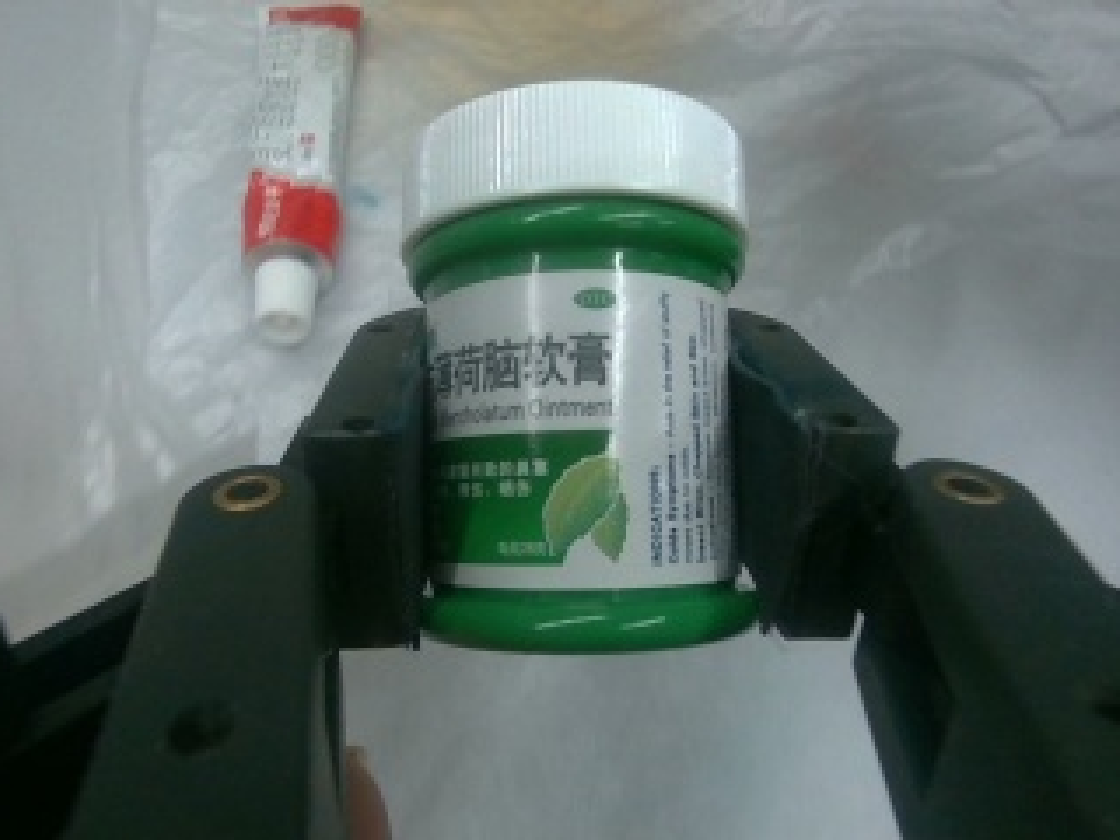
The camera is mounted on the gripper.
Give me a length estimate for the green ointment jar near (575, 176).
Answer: 0.065m.
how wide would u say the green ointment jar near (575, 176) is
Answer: 0.037m.
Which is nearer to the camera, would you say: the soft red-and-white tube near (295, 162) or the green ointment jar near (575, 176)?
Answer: The green ointment jar.
